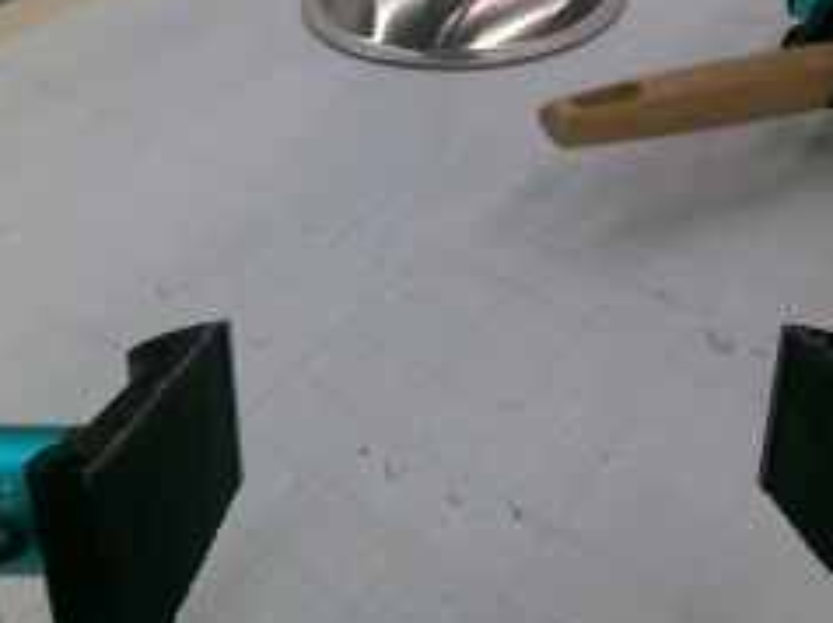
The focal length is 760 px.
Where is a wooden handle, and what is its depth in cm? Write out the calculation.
Position in the image: (733, 92)
Edge pixels: (705, 63), (717, 129)
Size in the image = sqrt((717 - 705)^2 + (129 - 63)^2) = 67 px
Physical size ≈ 2.0 cm
Depth = focal length * physical size / size in the image = 760 * 2.0 / 67 = 22.7 cm
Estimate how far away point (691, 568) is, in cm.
15.8
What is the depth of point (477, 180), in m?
0.257
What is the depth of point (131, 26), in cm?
35.5
